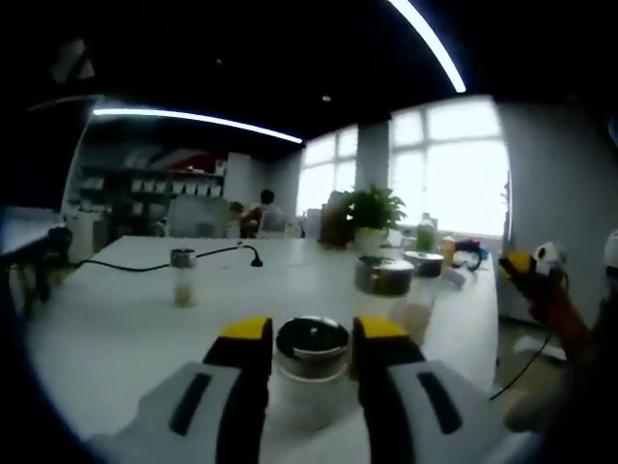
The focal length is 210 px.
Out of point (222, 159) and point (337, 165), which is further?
point (222, 159)

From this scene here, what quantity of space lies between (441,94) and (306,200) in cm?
336.8

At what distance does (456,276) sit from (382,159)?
107.57 inches

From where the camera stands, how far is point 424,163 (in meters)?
2.30

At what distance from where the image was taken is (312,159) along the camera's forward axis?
4294 mm

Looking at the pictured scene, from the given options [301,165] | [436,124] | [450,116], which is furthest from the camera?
[301,165]

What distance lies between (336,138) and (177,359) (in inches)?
162.07

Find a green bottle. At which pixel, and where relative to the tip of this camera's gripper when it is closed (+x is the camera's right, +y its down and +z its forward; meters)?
(422, 234), offset (0.386, -0.033, 0.519)

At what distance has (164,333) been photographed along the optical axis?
0.17m

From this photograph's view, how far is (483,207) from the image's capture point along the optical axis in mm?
1670

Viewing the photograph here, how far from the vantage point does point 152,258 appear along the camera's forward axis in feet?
1.50

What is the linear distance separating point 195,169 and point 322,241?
456.0cm

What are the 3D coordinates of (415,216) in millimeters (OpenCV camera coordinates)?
(1337, -176, 2422)

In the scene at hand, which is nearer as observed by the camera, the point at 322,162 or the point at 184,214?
the point at 184,214

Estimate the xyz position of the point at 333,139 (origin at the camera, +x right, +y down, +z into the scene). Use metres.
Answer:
(0.390, -1.804, 3.774)

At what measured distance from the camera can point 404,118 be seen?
2.50 m

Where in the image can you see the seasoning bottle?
(310, 346)

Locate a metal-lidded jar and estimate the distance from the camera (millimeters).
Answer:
(382, 275), 154 millimeters

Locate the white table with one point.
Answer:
(116, 339)

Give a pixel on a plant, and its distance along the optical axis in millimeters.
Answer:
(371,216), 1006 millimeters

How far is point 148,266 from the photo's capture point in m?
0.39

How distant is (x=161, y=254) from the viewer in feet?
1.70

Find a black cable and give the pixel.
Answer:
(141, 269)
